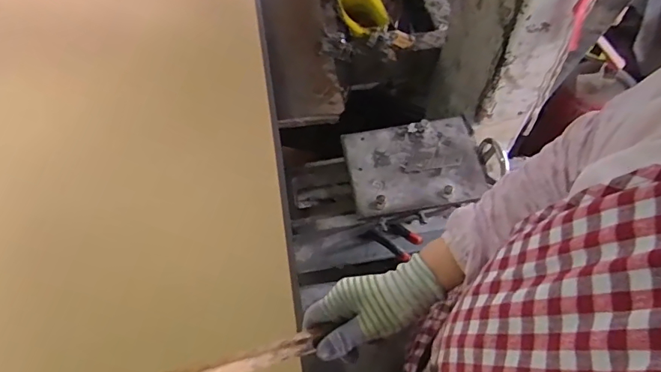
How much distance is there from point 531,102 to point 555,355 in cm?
61.4

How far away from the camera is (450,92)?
2.991 feet

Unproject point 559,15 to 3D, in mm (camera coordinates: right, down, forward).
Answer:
(302, -225, 625)

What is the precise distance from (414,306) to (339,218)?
0.972ft

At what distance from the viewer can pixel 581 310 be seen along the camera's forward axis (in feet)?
0.807

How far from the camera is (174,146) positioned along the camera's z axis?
1.336 m

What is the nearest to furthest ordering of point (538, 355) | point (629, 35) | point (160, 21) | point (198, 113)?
point (538, 355), point (160, 21), point (198, 113), point (629, 35)

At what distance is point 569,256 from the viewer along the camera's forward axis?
0.267m

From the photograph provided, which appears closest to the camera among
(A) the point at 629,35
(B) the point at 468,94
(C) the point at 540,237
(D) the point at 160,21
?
(C) the point at 540,237

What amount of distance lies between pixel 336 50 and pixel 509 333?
2.402ft

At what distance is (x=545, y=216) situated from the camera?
0.308 metres

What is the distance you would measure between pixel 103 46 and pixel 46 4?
0.142 metres

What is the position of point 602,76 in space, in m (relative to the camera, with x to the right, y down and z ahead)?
(0.637, -0.255, 1.108)

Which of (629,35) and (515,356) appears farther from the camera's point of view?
(629,35)

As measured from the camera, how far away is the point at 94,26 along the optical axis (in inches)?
44.41

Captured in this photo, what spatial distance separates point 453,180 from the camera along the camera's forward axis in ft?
2.335

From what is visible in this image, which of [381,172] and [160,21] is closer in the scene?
[381,172]

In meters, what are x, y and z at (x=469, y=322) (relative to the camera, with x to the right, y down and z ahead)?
(0.095, 0.093, 0.324)

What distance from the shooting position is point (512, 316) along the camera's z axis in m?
0.287

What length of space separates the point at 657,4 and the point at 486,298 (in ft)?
4.796

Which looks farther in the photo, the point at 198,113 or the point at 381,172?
the point at 198,113

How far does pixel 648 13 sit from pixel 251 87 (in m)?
1.175

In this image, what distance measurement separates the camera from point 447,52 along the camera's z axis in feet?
2.933
